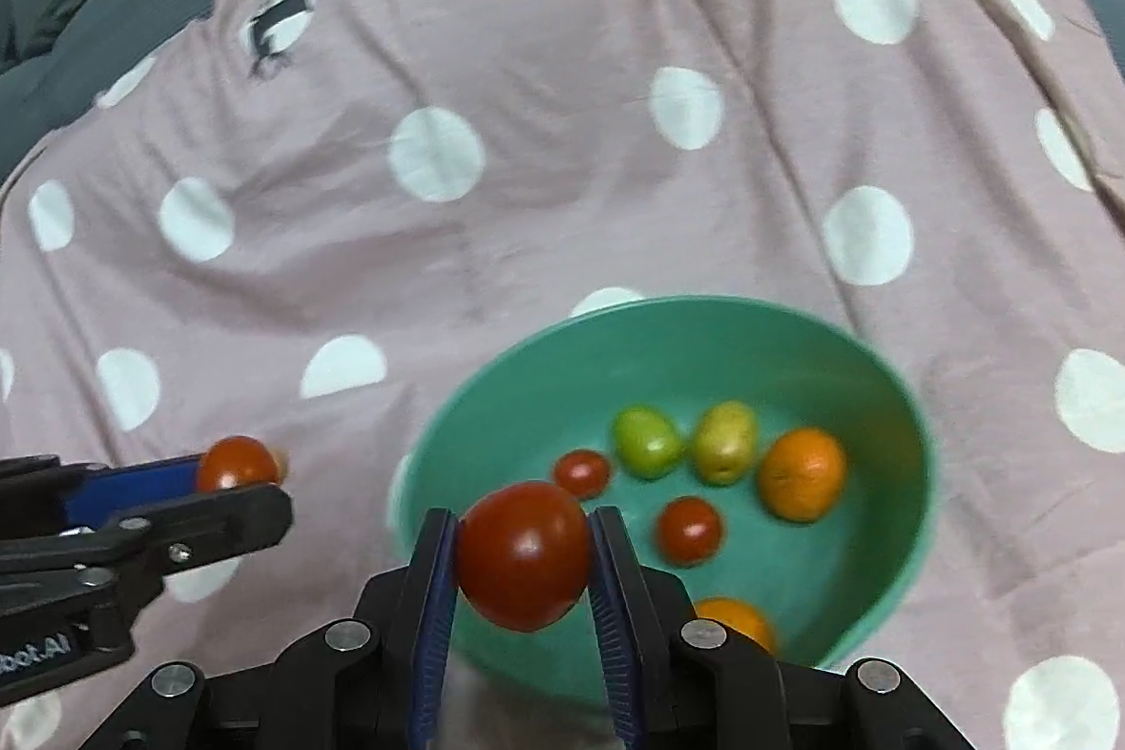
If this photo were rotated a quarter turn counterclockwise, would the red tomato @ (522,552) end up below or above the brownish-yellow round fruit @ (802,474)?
below
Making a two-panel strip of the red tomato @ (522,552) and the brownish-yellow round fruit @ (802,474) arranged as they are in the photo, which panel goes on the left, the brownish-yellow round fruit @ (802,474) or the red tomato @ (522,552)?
the red tomato
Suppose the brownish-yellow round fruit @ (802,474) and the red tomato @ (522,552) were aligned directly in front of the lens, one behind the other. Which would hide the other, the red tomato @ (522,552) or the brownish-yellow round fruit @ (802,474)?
the red tomato
